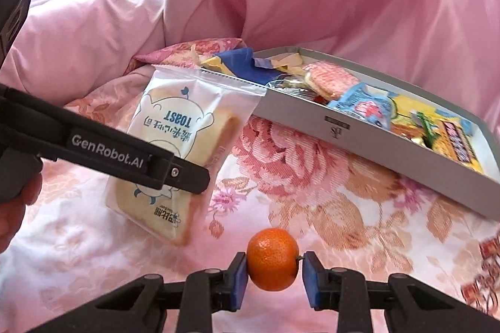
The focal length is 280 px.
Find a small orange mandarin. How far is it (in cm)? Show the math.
Location: (273, 252)
Edge pixels: (272, 228), (272, 291)
Size in the image = 291 − 228 = 63 px
Physical size ≈ 3.1 cm
Depth = focal length × physical size / size in the image = 280 × 3.1 / 63 = 13.8 cm
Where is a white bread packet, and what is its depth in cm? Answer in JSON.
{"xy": [194, 114], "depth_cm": 17.1}
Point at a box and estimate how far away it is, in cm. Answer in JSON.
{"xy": [488, 193], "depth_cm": 18.6}
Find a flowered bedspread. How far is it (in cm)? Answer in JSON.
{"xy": [366, 219], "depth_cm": 25.1}
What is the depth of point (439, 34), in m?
0.332
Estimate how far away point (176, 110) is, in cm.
17.4
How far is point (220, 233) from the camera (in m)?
0.226
